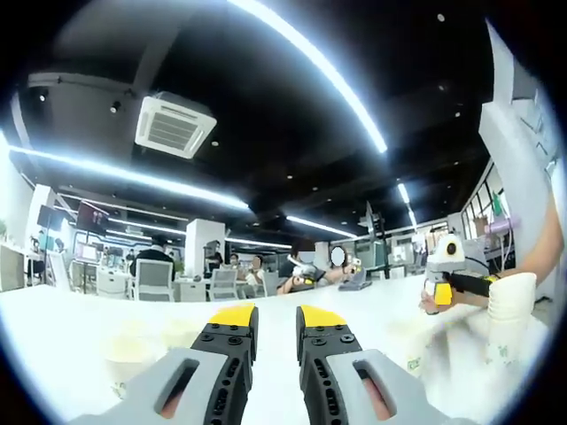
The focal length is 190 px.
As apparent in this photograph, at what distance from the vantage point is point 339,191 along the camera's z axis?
3.943 metres

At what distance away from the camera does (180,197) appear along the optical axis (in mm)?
4056

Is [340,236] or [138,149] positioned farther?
[340,236]

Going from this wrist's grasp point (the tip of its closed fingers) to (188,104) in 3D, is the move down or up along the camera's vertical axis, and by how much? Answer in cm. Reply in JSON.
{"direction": "up", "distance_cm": 137.3}

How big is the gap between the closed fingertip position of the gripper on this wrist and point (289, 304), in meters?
0.830

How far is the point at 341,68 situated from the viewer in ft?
4.605

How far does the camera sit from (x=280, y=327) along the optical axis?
481mm

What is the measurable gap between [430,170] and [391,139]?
61.49 inches

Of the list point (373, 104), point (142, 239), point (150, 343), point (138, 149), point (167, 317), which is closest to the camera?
point (150, 343)

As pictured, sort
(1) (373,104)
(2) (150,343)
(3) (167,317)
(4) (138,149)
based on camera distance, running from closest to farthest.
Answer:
(2) (150,343) < (3) (167,317) < (1) (373,104) < (4) (138,149)

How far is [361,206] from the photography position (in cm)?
471.8

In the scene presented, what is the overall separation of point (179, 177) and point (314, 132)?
261.5cm

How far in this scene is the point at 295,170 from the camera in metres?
3.258

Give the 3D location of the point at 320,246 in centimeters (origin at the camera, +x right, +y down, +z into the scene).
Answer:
(113.4, 72.7, 534.9)

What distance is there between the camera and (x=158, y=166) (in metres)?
2.820

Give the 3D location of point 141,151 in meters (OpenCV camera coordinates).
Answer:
(-2.337, -1.165, 2.353)

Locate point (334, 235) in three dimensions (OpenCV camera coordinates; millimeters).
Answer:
(1622, 441, 5568)

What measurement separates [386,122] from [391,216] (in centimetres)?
374.0

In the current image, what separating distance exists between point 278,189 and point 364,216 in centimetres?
294.2

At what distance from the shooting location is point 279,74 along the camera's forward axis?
1.529m

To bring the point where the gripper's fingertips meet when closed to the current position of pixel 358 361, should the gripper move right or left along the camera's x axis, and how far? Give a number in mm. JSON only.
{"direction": "right", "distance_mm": 29}

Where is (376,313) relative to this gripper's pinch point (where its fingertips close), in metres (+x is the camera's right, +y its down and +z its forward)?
(0.310, 0.248, 0.376)

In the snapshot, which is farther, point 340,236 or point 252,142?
point 340,236

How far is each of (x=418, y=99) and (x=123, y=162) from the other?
4.841m

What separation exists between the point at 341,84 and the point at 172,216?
529.8cm

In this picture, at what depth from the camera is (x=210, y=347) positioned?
0.063 metres

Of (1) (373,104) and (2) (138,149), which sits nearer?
(1) (373,104)
